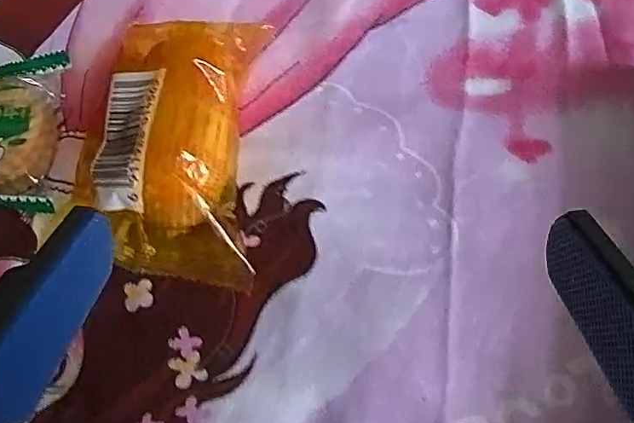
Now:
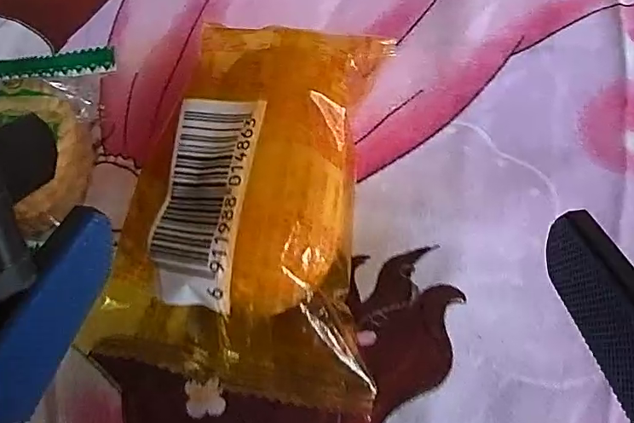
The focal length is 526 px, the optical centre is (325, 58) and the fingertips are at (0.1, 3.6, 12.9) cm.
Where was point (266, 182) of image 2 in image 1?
[165, 121]
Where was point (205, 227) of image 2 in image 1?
[126, 154]
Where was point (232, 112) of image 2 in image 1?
[144, 79]
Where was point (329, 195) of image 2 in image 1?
[212, 130]
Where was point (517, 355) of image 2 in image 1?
[369, 250]
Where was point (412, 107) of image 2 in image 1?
[290, 75]
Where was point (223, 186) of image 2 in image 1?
[138, 126]
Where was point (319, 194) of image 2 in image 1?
[202, 129]
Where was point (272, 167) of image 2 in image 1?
[169, 111]
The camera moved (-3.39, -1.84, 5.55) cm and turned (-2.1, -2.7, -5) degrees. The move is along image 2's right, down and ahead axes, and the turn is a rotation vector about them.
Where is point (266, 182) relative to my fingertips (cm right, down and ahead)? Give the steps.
Match in image 1: (165, 121)
Lens distortion: small
With the camera's turn undone = (165, 121) rotated by (2.1, 2.7, 5) degrees = (188, 88)
Parallax in y = 88 − 182 = -94 px
Pixels from centre = 88 − 58 = 30 px
Depth = (focal length × move down − pixels from centre × move ahead) / parallax = (526 × (-1.84) − 30 × 5.55) / (-94) = (-967.84 − 166.5) / (-94) = -1134.34 / (-94) = 12.1 cm
Right of the camera = (x − centre x) × depth / focal length = (266 − 325) × 12.1 / 526 = -1.4 cm
Down from the camera = (y − centre y) × depth / focal length = (182 − 58) × 12.1 / 526 = 2.9 cm
Offset = (right, down, depth) − fingertips = (-1.4, 2.9, 12.1) − (0.1, 3.6, 12.9) = (-1.5, -0.7, -0.8) cm
Between the fingers? yes
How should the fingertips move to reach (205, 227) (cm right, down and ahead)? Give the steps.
Match in image 1: (126, 154)
Lens distortion: large, but it mostly cancels out here
With the camera's turn undone = (126, 154) rotated by (2.1, 2.7, 5) degrees = (148, 117)
Parallax in y = 117 − 227 = -110 px
Pixels from centre = 117 − 58 = 59 px
Depth = (focal length × move down − pixels from centre × move ahead) / parallax = (526 × (-1.84) − 59 × 5.55) / (-110) = (-967.84 − 327.45) / (-110) = -1295.29 / (-110) = 11.8 cm
Right of the camera ≈ -2.9 cm
Down from the camera ≈ 4.0 cm
Offset = (right, down, depth) − fingertips = (-2.9, 4.0, 11.8) − (0.1, 3.6, 12.9) = (-3.0, 0.4, -1.1) cm
Between the fingers? maybe
